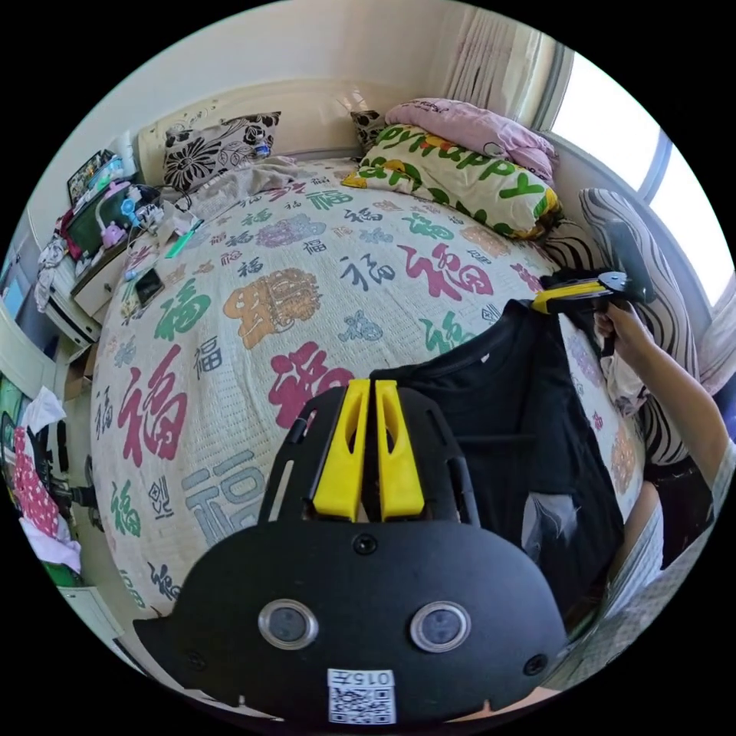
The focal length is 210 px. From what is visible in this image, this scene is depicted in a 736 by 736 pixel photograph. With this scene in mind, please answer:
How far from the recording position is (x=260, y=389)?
28.8 centimetres

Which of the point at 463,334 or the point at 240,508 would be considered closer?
the point at 240,508

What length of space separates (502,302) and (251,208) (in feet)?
2.778

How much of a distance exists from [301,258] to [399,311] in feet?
0.835

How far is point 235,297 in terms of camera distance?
0.360 metres

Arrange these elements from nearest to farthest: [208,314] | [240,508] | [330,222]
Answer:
1. [240,508]
2. [208,314]
3. [330,222]

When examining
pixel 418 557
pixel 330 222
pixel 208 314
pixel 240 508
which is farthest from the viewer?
pixel 330 222

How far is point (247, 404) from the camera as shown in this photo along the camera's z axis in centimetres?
27.6

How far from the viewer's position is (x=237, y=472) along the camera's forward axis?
0.233 metres

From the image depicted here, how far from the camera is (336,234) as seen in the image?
46.9 cm

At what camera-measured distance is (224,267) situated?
399 millimetres

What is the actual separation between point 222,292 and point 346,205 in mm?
472

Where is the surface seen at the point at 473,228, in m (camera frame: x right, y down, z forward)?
(0.351, -0.511, 0.596)

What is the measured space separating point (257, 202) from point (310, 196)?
0.665 ft

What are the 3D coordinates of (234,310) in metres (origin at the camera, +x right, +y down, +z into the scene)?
(-0.260, -0.122, 0.345)

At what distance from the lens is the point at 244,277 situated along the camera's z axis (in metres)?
0.385

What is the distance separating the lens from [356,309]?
1.199 feet

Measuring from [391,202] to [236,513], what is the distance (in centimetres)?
89.3

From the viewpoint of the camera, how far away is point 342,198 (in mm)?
581

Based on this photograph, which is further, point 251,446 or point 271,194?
point 271,194

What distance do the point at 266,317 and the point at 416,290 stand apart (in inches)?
11.27

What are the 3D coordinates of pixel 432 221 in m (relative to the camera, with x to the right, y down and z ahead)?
(0.192, -0.489, 0.565)

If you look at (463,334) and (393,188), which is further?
(393,188)
